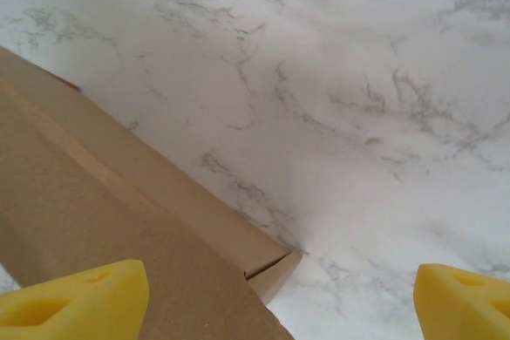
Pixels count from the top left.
Left/right offset of the brown cardboard paper box @ 90,198 with respect to the end effector? In centimetres, please. Reply in plain English.
For the brown cardboard paper box @ 90,198: 8 centimeters to the left.

What's the along-axis gap between the gripper tips and the brown cardboard paper box @ 90,198? In centimetres, please. Reply in plain English.
Approximately 5 centimeters.

